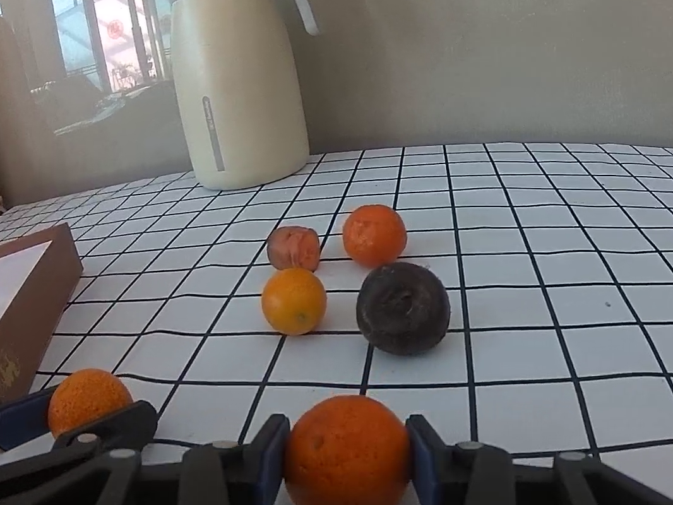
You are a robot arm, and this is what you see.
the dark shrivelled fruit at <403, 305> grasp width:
42 millimetres
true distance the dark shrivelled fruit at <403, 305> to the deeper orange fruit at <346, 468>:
108 millimetres
